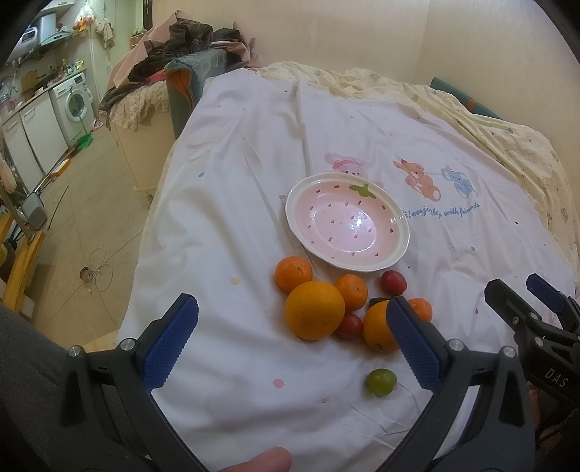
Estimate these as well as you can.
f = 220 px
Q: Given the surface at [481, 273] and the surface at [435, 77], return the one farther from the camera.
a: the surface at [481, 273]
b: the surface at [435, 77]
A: b
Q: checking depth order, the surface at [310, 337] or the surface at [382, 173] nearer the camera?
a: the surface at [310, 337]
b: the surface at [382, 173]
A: a
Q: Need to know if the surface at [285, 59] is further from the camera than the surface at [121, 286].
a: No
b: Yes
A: b
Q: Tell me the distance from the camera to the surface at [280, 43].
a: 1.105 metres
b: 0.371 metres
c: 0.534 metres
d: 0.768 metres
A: a
